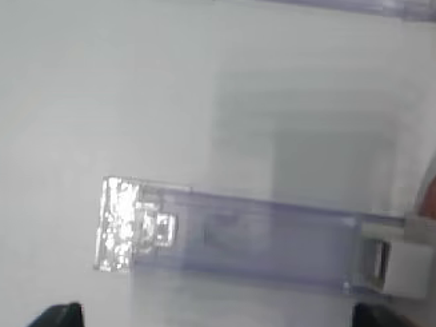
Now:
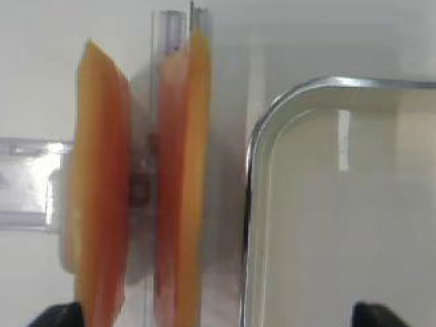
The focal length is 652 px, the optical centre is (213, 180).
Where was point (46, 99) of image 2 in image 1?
out of view
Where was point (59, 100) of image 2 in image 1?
out of view
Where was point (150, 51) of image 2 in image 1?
out of view
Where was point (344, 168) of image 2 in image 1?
out of view
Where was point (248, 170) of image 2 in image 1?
out of view
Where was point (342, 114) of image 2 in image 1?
out of view
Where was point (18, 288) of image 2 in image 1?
out of view
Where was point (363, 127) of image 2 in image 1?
out of view
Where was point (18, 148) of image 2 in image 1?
out of view
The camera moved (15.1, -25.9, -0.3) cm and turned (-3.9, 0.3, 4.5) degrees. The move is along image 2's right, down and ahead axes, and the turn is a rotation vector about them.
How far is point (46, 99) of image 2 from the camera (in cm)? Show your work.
Match in image 1: out of view, so can't triangulate
Depth by eye ≈ 24.9 cm
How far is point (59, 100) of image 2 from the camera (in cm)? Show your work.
Match in image 1: out of view, so can't triangulate
Depth by eye ≈ 24.9 cm
